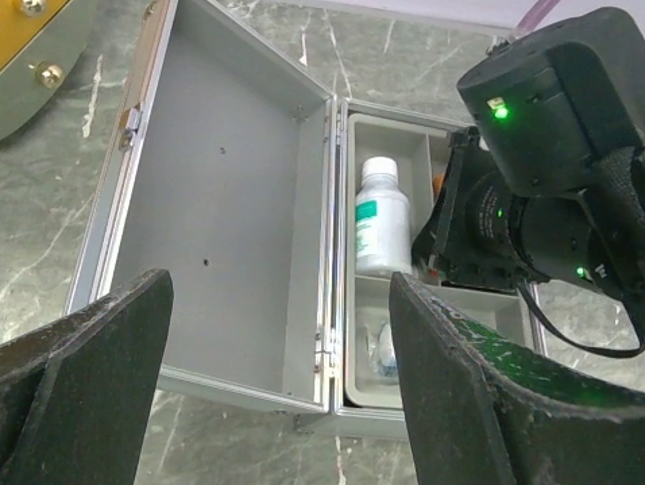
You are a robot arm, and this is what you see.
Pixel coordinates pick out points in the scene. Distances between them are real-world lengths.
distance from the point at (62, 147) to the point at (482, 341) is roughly 478 millimeters
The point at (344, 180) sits 401 millimeters from the camera.
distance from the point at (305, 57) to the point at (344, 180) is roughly 268 millimeters
